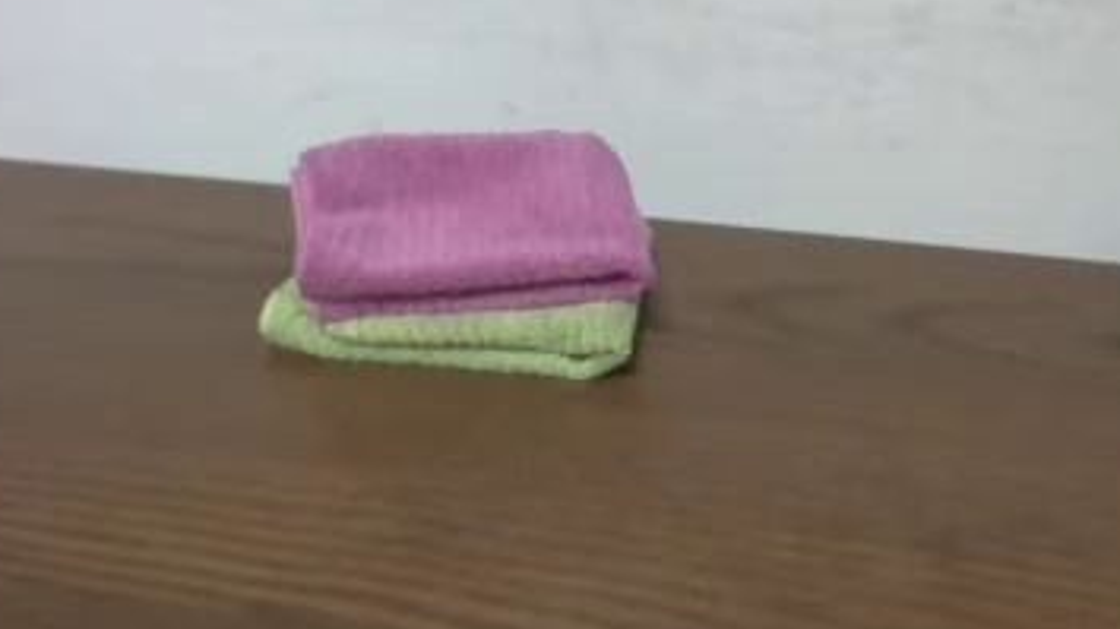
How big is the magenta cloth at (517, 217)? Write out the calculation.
Physical size ~ 15.1 cm
Edge pixels: (299, 232), (637, 209)
Apparent size = sqrt((637 - 299)**2 + (232 - 209)**2) = 339 px
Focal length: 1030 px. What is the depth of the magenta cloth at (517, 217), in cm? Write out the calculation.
Depth = focal length * physical size / apparent size = 1030 * 15.1 / 339 = 45.9 cm
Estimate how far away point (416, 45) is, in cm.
61.6
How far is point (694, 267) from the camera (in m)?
0.572
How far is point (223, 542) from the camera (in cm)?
36.0
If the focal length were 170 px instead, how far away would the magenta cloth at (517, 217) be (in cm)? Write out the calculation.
Depth = focal length * physical size / apparent size = 170 * 15.1 / 339 = 7.6 cm
